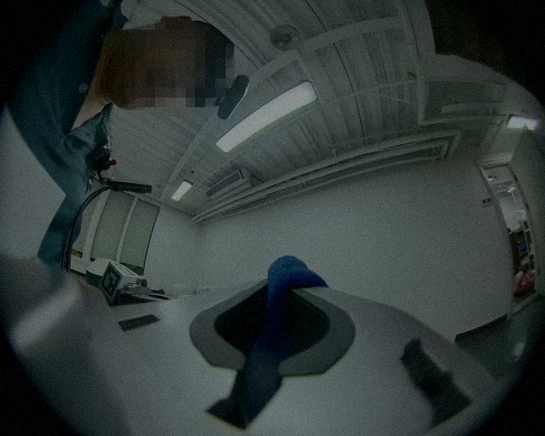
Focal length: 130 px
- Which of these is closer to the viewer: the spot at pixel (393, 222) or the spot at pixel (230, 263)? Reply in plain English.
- Weighing the spot at pixel (393, 222) against the spot at pixel (230, 263) for camera distance, the nearer is the spot at pixel (393, 222).
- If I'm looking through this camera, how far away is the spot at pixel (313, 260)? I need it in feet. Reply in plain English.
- From the viewpoint of this photo, the spot at pixel (313, 260) is 5.5 feet away.
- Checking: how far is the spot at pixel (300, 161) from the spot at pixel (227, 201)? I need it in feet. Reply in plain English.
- The straight-line distance between the spot at pixel (300, 161) and the spot at pixel (227, 201) is 5.4 feet.
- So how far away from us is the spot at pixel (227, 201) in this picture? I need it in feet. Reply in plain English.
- Along the camera's viewing axis, the spot at pixel (227, 201) is 8.6 feet out.
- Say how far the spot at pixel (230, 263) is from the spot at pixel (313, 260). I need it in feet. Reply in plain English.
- As the crow flies, the spot at pixel (230, 263) to the spot at pixel (313, 260) is 5.9 feet.
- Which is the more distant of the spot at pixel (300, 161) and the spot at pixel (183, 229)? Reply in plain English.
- Ranking the spot at pixel (300, 161) and the spot at pixel (183, 229) by depth, the farther comes out as the spot at pixel (183, 229).
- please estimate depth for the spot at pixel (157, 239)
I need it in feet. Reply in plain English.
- The camera depth at the spot at pixel (157, 239) is 9.6 feet.
